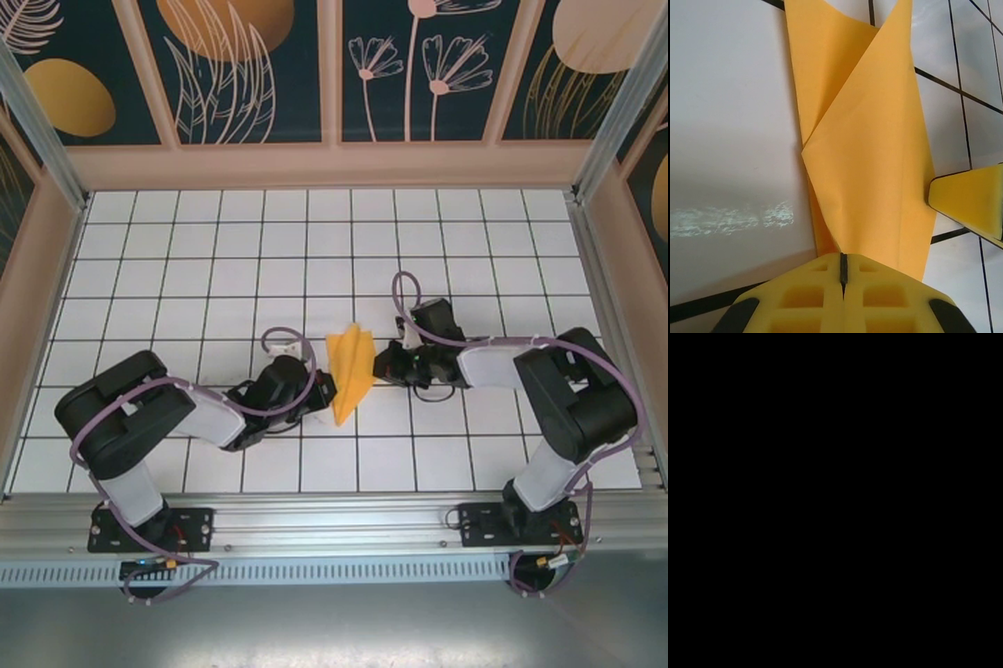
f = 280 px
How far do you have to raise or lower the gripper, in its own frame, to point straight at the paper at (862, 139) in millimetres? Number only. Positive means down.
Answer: -35
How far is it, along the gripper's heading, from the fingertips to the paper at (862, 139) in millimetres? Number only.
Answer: 31
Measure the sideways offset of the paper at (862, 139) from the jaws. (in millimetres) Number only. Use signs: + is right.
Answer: 7
